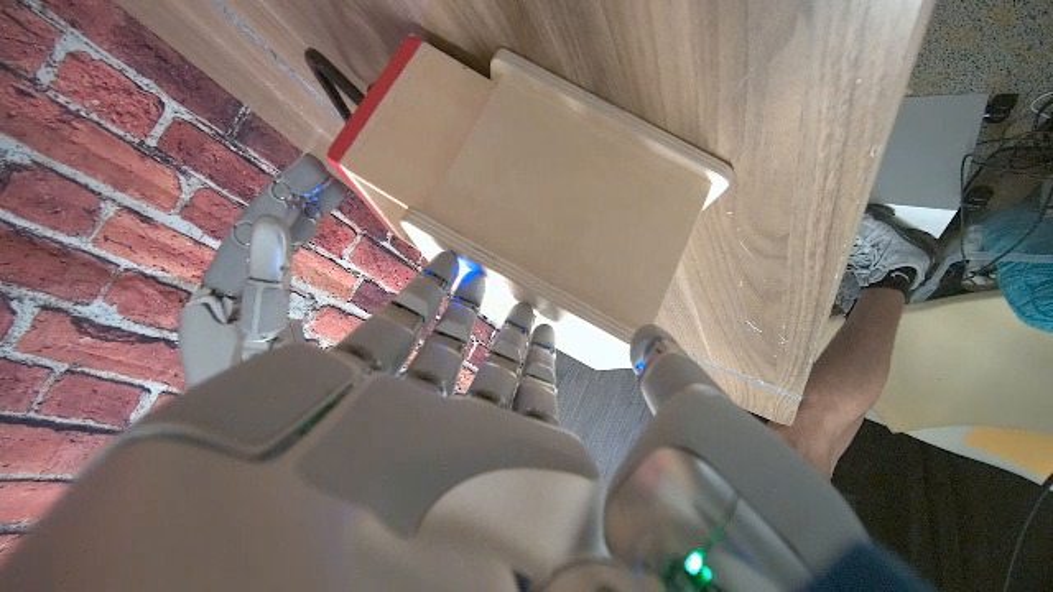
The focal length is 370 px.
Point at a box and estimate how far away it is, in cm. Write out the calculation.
Position in the image: (552, 173)
Edges: (372, 89), (679, 265)
Span in the image = √((679 − 372)² + (265 − 89)²) = 354 px
Real span ≈ 19.6 cm
Depth = focal length × real span ÷ span in the image = 370 × 19.6 ÷ 354 = 20.5 cm
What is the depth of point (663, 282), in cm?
19.0
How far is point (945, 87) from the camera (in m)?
0.945
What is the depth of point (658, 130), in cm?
20.4
